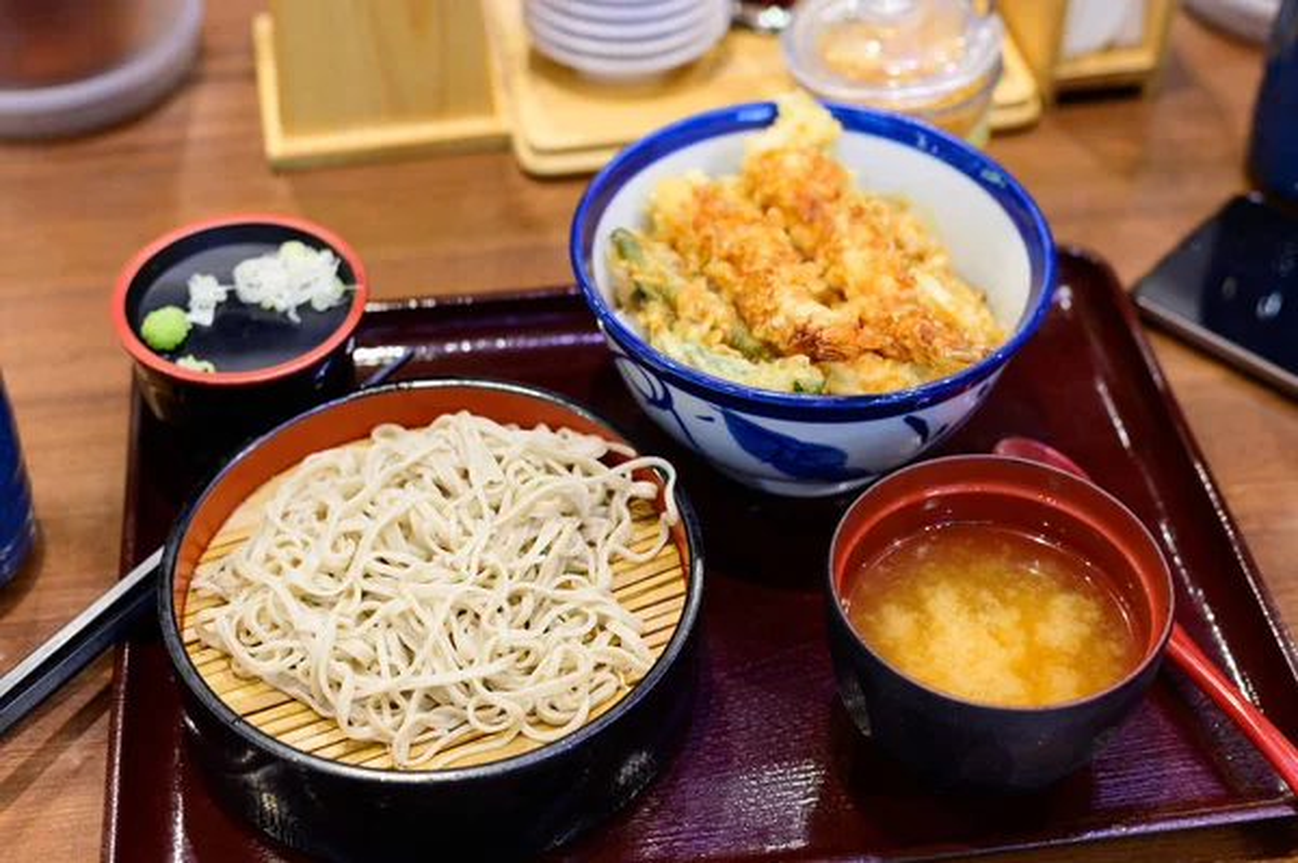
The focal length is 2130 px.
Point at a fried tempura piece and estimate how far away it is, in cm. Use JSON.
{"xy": [866, 247], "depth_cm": 81.5}
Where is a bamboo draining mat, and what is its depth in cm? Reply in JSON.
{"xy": [325, 734], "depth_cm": 71.3}
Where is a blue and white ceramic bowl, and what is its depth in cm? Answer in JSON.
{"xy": [795, 418], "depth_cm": 75.4}
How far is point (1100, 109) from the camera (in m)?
1.07
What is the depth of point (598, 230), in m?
0.83
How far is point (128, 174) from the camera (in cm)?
102.5
